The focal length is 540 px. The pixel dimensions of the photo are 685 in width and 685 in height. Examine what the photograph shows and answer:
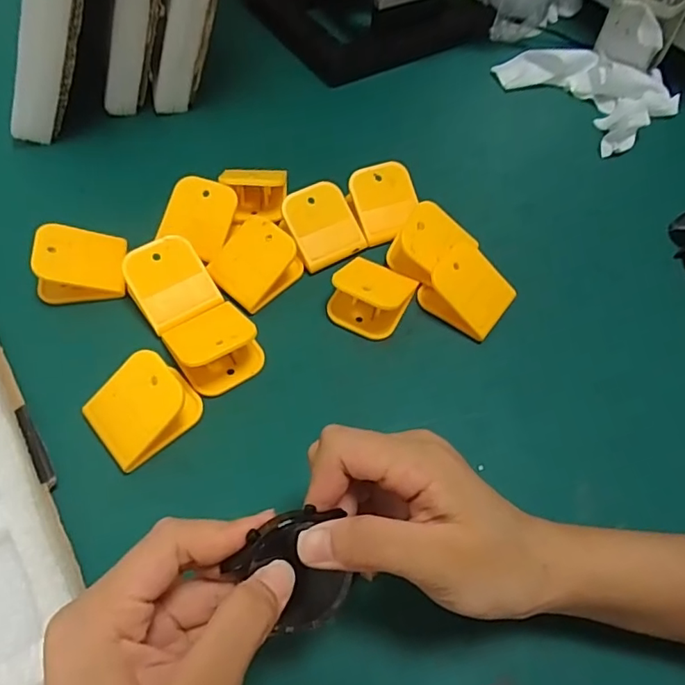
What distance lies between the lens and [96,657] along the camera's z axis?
16.7 centimetres

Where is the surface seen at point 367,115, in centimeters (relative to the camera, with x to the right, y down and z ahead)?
(2.2, -20.6, 49.2)

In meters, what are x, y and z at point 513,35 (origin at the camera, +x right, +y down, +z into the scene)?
(0.170, -0.306, 0.541)

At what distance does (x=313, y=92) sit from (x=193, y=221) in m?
0.199

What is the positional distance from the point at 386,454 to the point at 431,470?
1.8 cm

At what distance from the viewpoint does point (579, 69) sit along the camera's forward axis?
0.500m

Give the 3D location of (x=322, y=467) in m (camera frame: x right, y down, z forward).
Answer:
(-0.008, 0.050, 0.216)

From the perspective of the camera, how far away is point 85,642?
17.0 cm

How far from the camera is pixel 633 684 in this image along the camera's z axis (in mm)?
247

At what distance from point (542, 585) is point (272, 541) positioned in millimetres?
108

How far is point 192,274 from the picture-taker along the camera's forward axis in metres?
0.351

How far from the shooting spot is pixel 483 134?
1.541 ft

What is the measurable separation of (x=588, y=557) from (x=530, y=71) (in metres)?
0.449

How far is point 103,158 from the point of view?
468 mm

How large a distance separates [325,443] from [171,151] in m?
0.367

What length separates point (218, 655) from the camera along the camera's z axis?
173 millimetres

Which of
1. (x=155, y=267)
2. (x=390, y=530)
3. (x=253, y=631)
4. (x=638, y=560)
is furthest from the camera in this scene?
(x=155, y=267)

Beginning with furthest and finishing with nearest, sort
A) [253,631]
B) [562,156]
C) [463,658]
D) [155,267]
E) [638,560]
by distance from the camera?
[562,156] → [155,267] → [463,658] → [638,560] → [253,631]

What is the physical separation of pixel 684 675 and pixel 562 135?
39.3 centimetres

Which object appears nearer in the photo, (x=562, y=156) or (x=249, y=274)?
(x=249, y=274)

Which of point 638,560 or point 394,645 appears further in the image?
point 394,645

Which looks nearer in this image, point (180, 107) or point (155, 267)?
point (155, 267)

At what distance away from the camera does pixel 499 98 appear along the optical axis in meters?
0.494
